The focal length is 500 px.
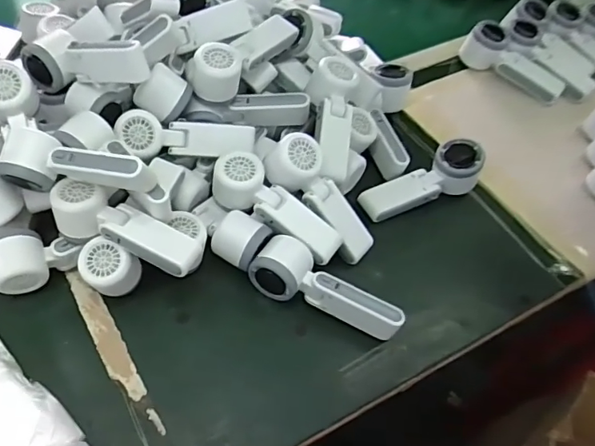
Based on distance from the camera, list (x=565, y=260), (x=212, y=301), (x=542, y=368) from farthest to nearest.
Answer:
1. (x=542, y=368)
2. (x=565, y=260)
3. (x=212, y=301)

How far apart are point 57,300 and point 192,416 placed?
0.199 metres

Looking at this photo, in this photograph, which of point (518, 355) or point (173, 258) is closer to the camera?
point (173, 258)

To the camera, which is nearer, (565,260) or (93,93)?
(93,93)

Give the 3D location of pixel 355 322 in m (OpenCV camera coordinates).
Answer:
(0.059, 0.109, 0.549)

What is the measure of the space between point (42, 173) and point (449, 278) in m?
0.480

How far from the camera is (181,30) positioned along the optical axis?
2.046 feet

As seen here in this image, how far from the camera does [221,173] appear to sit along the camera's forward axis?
559mm

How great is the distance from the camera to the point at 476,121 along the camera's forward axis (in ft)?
2.827

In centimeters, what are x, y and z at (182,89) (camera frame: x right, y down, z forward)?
(-13.9, -15.8, 58.8)

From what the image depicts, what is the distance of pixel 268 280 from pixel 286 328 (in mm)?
57

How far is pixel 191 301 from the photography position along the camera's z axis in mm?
538

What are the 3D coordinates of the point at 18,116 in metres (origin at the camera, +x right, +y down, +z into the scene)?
(-0.313, -0.120, 0.524)

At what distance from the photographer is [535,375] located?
3.569ft

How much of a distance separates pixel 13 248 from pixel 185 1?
1.212 feet

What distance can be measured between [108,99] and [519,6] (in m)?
0.698

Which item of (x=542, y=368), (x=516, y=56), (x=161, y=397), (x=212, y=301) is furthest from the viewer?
(x=542, y=368)

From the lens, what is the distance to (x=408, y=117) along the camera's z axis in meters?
0.799

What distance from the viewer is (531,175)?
0.807 metres

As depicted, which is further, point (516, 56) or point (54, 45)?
point (516, 56)

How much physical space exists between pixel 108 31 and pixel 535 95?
64.8 centimetres

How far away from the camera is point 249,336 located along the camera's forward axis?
0.530 meters

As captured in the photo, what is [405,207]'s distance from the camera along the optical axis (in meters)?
0.663
